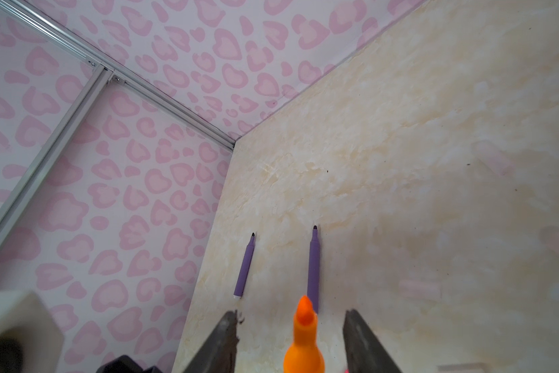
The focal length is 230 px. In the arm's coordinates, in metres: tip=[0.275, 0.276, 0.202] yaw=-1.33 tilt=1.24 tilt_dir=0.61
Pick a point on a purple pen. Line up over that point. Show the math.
Purple pen: at (240, 285)
Where the gripper would land: (442, 344)
Gap right in the image ≈ -0.318 m
Gap up in the image ≈ 0.108 m
Image right, in the arm's axes = (cos(yaw), sin(yaw)) = (cos(-1.33), sin(-1.33)) = (0.238, -0.971)
Image up, in the arm's axes = (-sin(yaw), cos(yaw)) = (0.971, 0.238)
Move = gap right × image right + gap up × image up = -0.318 × (0.238, -0.971) + 0.108 × (0.971, 0.238) = (0.029, 0.334) m
Goal = tip + move = (0.275, 0.276) + (0.029, 0.334) = (0.304, 0.610) m
Length of the move = √(0.029² + 0.334²) = 0.335 m
Lined up already (within 0.02 m)? 0.335 ≥ 0.02, so no
